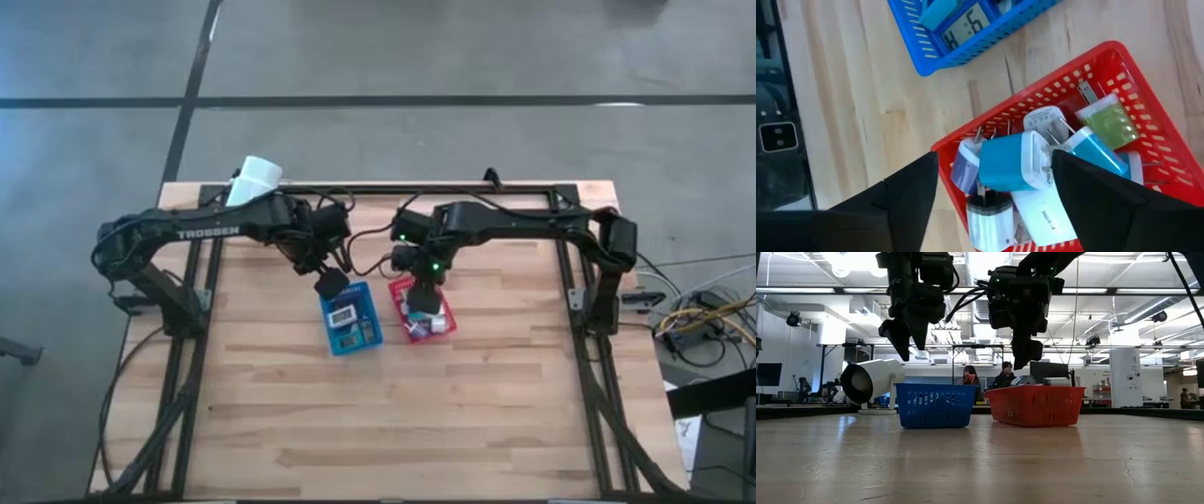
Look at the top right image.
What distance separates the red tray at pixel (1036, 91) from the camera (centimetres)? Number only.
15.2
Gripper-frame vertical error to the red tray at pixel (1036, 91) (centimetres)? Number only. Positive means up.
2.4
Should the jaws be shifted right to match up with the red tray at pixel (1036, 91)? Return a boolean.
True
